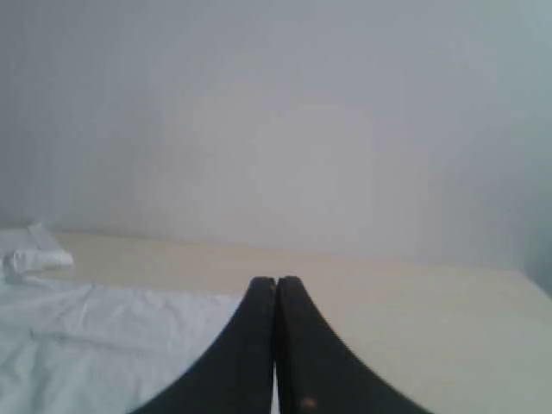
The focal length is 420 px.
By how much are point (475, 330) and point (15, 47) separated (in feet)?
2.370

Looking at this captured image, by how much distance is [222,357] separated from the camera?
77 millimetres

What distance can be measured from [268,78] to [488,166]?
0.337 meters

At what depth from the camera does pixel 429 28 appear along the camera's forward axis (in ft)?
1.793

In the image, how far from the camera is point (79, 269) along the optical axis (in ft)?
1.957

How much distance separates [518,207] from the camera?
63.5 cm

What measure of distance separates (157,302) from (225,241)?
18.9cm

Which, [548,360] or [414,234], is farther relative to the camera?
[414,234]

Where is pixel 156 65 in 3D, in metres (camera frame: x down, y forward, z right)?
(-0.177, 0.600, -0.166)

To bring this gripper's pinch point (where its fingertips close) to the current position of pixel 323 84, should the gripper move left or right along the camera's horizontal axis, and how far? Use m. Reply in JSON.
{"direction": "right", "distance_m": 0.067}

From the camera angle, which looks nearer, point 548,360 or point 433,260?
point 548,360

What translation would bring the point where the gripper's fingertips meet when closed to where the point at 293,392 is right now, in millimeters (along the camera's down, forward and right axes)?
(0, -51, 4)

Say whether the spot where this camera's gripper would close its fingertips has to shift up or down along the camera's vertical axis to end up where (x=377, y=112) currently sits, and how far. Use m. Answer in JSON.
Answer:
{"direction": "up", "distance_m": 0.142}

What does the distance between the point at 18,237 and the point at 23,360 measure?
30.1cm

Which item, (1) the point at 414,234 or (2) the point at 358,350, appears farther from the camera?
(1) the point at 414,234

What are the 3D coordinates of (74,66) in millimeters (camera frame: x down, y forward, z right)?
(-177, 611, -285)

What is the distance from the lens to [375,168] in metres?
0.628

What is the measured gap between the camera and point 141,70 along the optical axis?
0.605 metres

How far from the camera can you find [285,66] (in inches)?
22.99

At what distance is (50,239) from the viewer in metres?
0.675

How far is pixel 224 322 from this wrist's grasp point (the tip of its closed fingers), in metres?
0.413

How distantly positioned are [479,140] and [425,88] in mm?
108

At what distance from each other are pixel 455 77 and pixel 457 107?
0.134 ft

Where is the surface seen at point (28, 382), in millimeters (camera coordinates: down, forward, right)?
(179, 400, -230)

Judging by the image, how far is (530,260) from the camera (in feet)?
2.196
